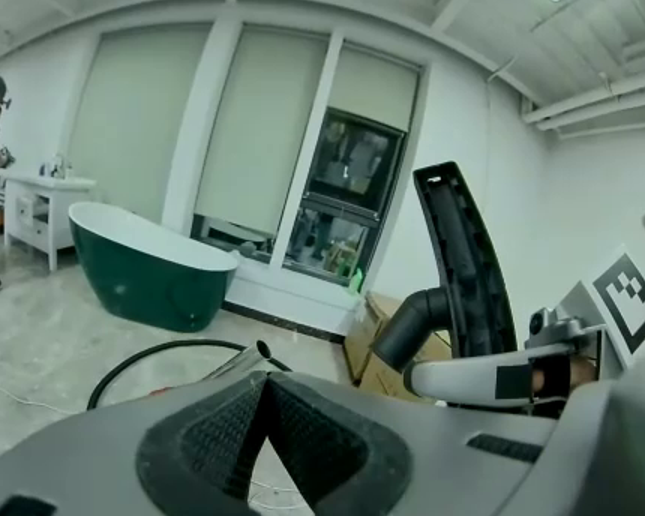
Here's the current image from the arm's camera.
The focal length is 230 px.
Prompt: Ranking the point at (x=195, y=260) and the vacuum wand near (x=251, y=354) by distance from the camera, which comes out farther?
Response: The point at (x=195, y=260)

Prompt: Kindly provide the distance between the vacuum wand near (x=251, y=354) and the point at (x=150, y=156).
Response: 2.05 m

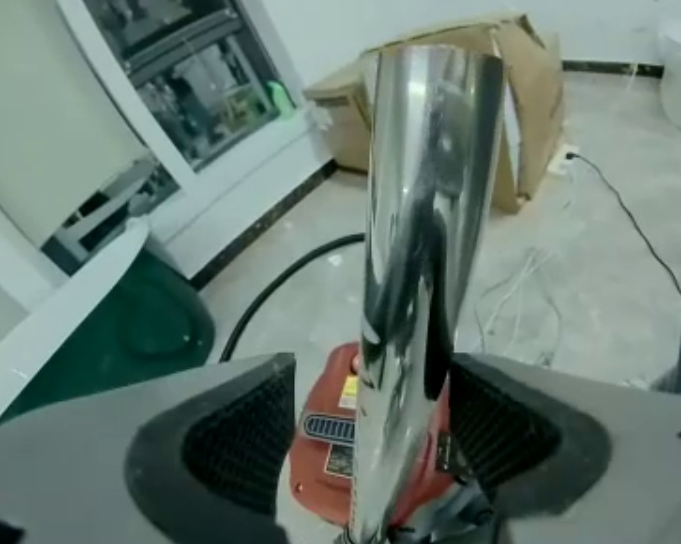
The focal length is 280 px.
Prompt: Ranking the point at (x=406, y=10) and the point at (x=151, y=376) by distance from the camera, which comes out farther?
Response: The point at (x=406, y=10)

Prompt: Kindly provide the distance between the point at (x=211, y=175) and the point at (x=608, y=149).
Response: 1.86 m

